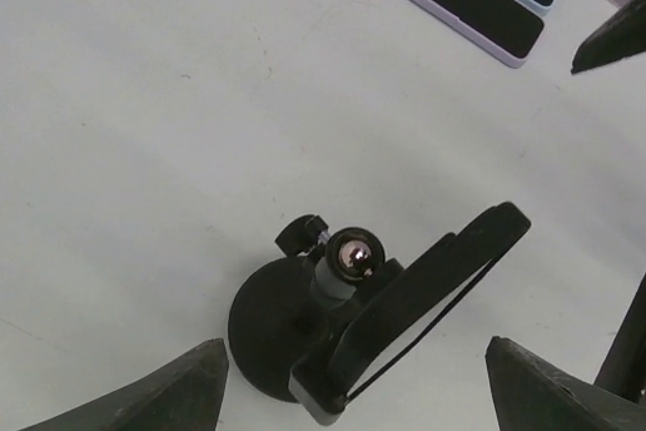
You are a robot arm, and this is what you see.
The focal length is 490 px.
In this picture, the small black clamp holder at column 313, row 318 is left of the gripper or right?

Left

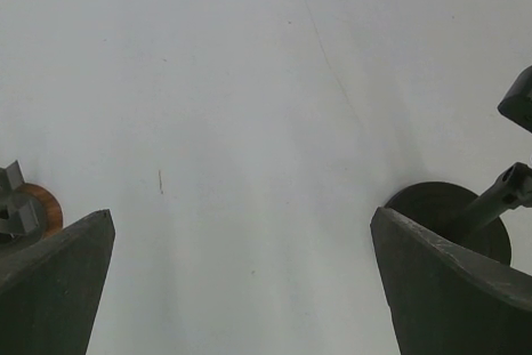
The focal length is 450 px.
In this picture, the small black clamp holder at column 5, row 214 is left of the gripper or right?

Left

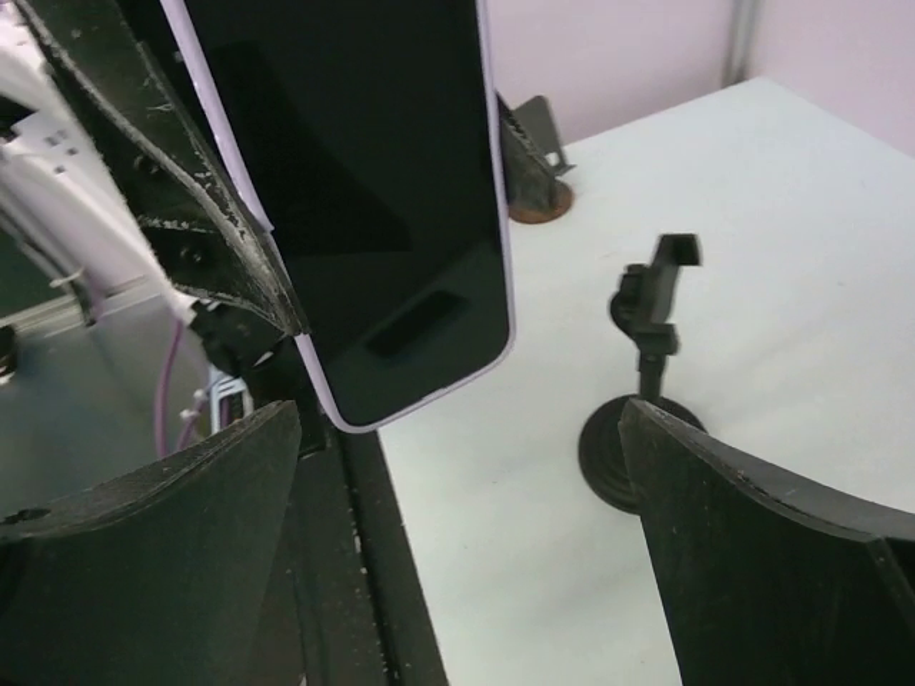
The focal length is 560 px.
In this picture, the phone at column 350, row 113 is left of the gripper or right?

Left

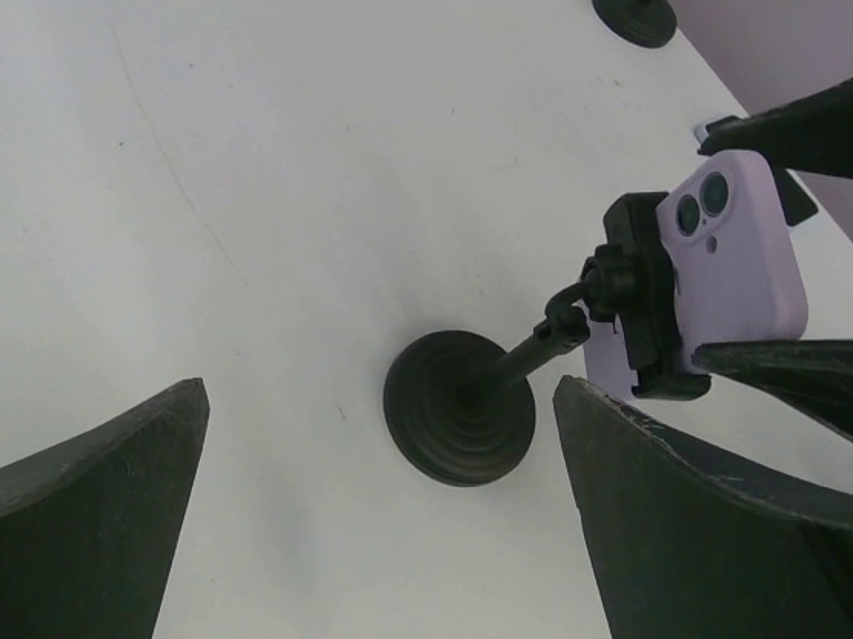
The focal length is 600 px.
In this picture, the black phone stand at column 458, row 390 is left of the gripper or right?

Right

